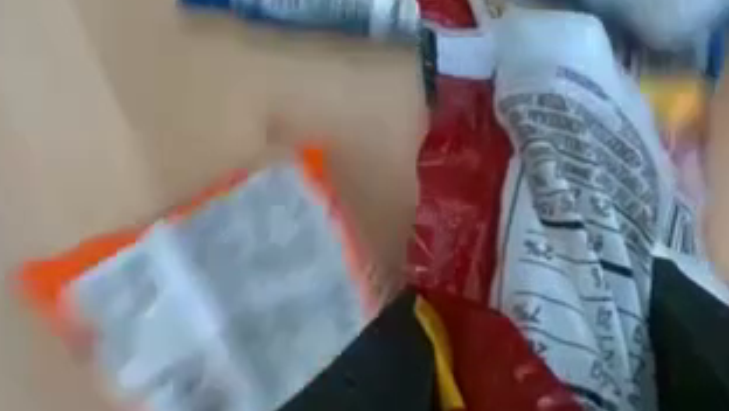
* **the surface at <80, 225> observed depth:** 30 cm
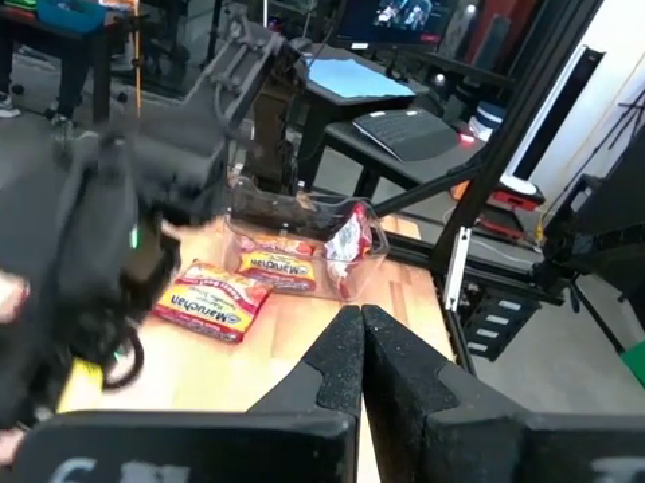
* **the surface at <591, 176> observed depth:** 314 cm
